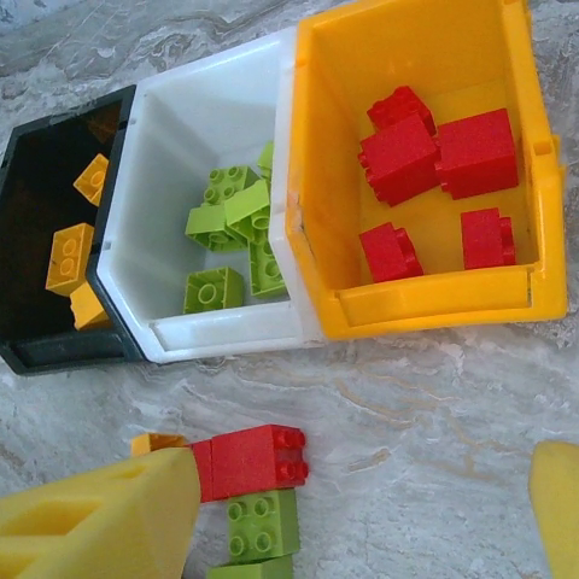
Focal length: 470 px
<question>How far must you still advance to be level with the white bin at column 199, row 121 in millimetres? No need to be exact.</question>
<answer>285 millimeters</answer>
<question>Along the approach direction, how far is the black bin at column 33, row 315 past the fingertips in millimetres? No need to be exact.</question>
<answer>230 millimeters</answer>
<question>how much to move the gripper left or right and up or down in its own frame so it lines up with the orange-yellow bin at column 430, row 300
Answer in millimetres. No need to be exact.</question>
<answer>right: 34 millimeters, down: 30 millimeters</answer>
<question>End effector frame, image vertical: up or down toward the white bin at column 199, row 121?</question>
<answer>up</answer>
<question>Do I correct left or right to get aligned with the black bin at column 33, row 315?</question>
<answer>left</answer>
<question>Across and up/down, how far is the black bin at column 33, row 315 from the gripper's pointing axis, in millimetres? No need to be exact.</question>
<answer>left: 237 millimeters, down: 89 millimeters</answer>
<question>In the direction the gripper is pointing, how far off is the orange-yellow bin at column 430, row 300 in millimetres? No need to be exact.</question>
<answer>134 millimeters</answer>
